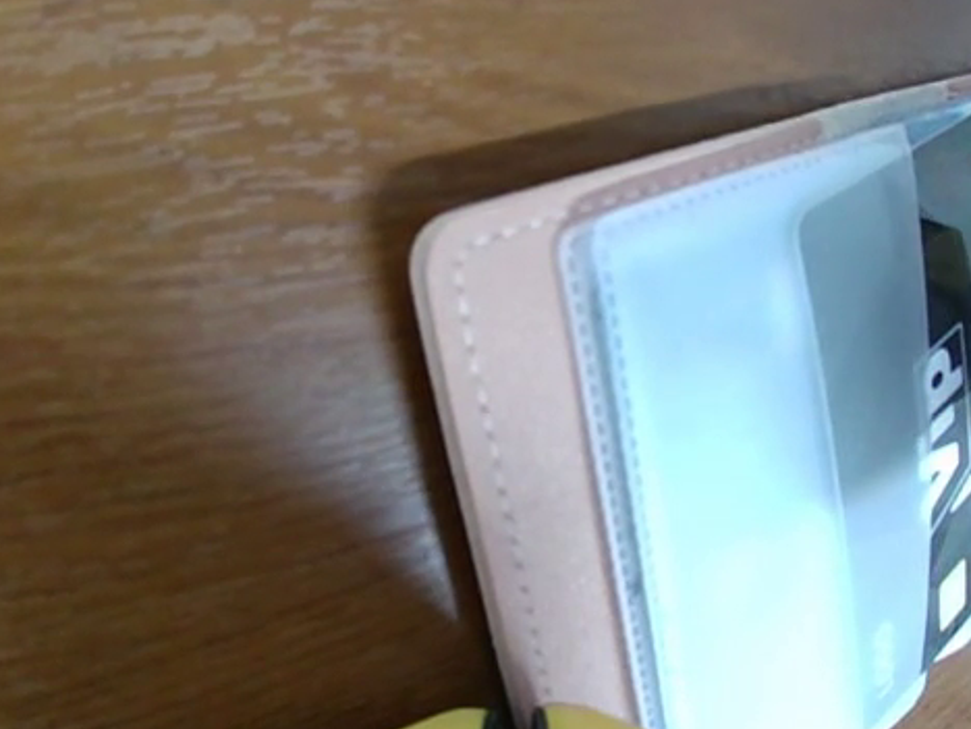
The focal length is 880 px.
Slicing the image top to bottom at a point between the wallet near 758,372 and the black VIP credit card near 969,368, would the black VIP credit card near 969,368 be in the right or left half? right
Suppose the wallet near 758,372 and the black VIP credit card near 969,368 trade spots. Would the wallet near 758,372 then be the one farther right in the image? yes
